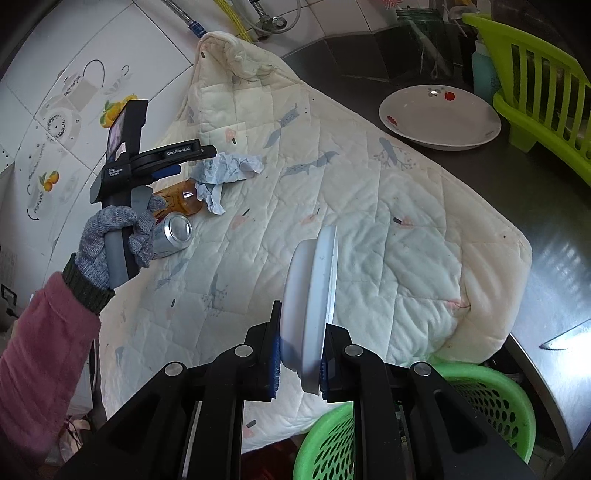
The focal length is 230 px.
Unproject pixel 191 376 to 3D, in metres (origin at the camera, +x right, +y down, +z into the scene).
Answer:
(-0.036, 0.043, 0.064)

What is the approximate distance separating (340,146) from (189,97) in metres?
0.29

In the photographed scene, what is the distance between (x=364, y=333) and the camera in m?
0.17

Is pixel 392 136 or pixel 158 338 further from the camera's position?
pixel 158 338

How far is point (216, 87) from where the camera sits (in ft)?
0.94

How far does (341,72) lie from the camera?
447mm

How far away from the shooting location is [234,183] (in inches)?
14.86

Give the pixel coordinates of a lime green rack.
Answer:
(536,85)

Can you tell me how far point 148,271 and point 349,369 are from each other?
1.500ft

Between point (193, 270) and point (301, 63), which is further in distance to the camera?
point (301, 63)

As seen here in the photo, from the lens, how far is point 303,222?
0.860 ft

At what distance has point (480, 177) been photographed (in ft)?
0.62

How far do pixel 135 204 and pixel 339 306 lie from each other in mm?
244

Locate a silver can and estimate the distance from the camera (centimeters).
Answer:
(174, 235), 32.4 centimeters

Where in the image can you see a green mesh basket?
(491, 399)

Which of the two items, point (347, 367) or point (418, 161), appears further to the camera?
point (418, 161)

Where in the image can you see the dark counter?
(536,207)

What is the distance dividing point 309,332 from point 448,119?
0.35 m

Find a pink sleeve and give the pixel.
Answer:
[44,351]

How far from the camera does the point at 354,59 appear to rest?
1.232ft

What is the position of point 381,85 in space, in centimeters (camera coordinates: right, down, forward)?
(18.5, -35.7, 36.6)

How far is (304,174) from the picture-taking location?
29.9 cm

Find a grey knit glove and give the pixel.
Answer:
(94, 246)
